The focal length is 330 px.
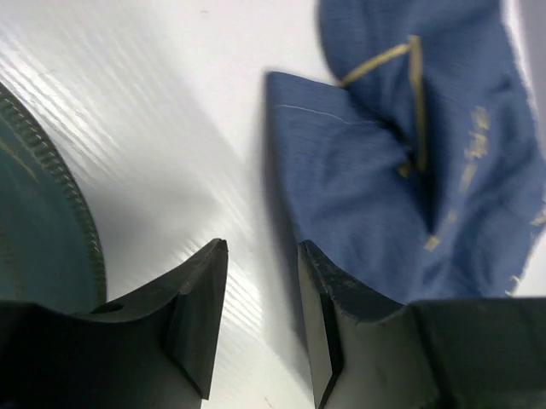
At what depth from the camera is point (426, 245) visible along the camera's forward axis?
202mm

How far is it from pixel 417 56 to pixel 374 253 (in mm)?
119

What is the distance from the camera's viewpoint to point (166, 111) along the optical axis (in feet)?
0.51

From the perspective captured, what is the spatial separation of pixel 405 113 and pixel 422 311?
0.19m

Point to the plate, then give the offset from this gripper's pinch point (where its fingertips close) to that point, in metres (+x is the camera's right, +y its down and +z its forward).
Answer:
(34, 256), offset (-0.089, 0.002, -0.019)

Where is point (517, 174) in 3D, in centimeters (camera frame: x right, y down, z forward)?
(20.0, -2.9, 27.2)

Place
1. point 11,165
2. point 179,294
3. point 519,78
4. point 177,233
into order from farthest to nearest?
point 519,78
point 177,233
point 11,165
point 179,294

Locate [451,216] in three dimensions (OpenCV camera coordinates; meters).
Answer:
(0.108, 0.004, 0.203)

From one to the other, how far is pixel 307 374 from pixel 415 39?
22.7cm

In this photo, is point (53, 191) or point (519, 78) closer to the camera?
point (53, 191)

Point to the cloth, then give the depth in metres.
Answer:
(401,170), 0.220 metres

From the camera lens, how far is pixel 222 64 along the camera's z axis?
0.556 ft

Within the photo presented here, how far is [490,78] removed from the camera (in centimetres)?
22.4

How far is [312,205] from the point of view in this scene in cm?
20.4

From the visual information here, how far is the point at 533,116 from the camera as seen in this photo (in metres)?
0.27

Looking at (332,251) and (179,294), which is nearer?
(179,294)

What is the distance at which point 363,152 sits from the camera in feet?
0.70

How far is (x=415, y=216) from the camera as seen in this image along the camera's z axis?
20.6cm

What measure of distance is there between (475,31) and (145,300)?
0.24 metres
